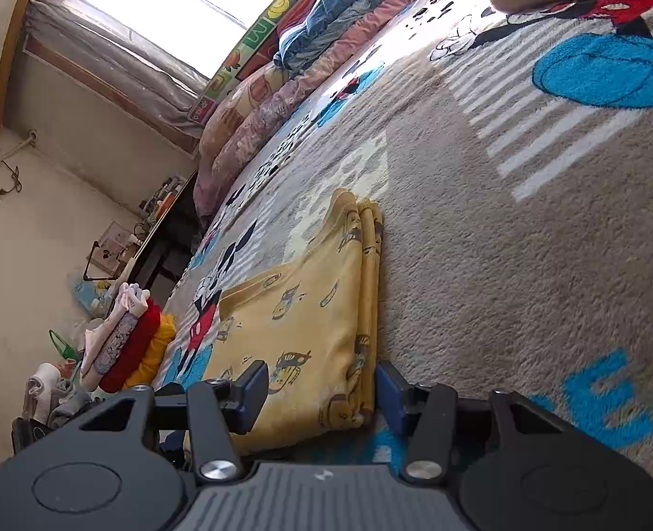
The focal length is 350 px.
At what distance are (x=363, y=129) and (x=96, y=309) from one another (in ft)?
5.75

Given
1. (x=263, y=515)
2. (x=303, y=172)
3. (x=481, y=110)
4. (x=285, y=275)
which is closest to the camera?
(x=263, y=515)

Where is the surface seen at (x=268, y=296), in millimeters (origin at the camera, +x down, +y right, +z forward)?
(23, -43, 259)

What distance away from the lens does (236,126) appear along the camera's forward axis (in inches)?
53.64

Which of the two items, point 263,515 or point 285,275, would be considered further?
point 285,275

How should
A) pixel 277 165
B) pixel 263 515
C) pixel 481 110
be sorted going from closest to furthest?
pixel 263 515 → pixel 481 110 → pixel 277 165

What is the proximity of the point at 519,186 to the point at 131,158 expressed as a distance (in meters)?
2.36

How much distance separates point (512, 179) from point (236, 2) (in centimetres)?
178.3

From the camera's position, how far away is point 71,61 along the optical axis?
1410mm

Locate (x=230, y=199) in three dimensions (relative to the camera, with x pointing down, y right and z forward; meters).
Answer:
(-0.231, -0.329, 1.159)

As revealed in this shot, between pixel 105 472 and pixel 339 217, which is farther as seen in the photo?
pixel 339 217

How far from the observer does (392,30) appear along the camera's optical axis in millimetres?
728

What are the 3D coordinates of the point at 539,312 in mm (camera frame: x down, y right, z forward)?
(15, 75, 106)

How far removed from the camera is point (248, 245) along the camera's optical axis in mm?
508

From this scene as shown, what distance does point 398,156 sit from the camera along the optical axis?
27.6 centimetres

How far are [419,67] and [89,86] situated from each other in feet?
7.10

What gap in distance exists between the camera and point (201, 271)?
2.611 feet

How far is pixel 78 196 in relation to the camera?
198.0 cm

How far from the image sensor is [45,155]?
6.230 feet

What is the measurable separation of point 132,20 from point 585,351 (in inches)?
84.59

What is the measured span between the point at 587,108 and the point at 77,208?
2.60 meters

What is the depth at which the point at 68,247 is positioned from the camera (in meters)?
1.76

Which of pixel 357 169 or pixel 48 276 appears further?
pixel 48 276
